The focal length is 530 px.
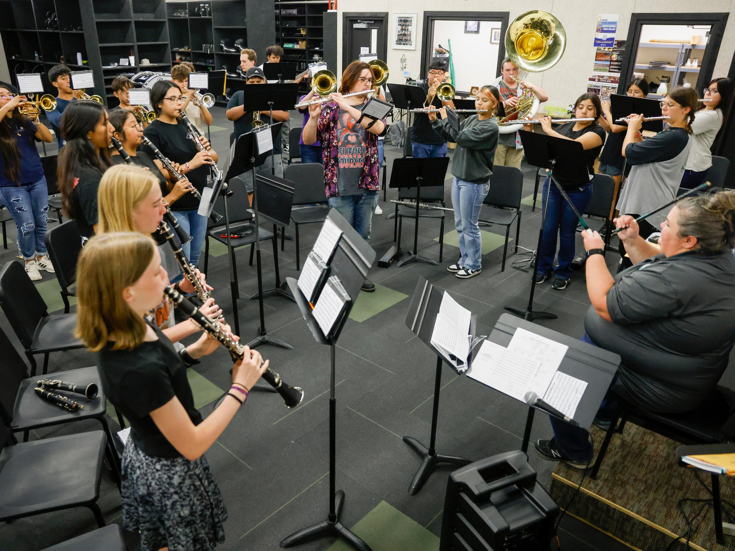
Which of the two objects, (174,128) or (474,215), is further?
(474,215)

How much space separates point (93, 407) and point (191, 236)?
1713 millimetres

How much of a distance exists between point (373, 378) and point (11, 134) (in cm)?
350

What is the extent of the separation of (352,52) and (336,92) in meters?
7.11

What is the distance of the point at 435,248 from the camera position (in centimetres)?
565

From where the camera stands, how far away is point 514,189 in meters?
5.03

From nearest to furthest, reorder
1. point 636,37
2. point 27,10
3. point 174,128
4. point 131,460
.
point 131,460 → point 174,128 → point 636,37 → point 27,10

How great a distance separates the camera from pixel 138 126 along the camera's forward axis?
336 cm

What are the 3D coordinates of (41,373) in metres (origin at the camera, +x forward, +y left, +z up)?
(3.49, 2.19, -0.66)

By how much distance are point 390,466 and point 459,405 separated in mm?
696

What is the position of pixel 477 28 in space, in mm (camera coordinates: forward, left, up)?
(10086, -2072, 4668)

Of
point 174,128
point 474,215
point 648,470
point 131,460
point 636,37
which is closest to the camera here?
point 131,460

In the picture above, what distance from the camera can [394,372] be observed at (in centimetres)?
364

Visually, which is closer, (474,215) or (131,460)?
(131,460)

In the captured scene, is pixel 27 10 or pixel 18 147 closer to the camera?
pixel 18 147

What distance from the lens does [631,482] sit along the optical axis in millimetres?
2624

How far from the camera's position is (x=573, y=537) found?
2.53 m

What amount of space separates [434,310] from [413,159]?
2.53 metres

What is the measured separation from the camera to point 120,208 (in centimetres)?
217

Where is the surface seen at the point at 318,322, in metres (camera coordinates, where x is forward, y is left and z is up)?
(2.04, 0.19, -0.18)

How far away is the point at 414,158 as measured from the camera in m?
4.55

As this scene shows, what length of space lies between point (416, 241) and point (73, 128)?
3.33m

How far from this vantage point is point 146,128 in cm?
368
